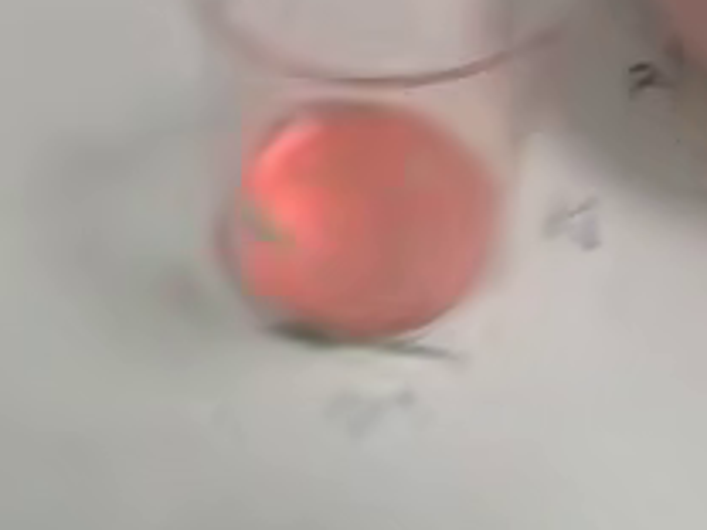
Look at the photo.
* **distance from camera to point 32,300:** 11.2in.
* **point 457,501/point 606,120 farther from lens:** Point 606,120.
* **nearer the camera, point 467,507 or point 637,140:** Point 467,507.
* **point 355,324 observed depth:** 11.1in.
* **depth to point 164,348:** 11.0in.
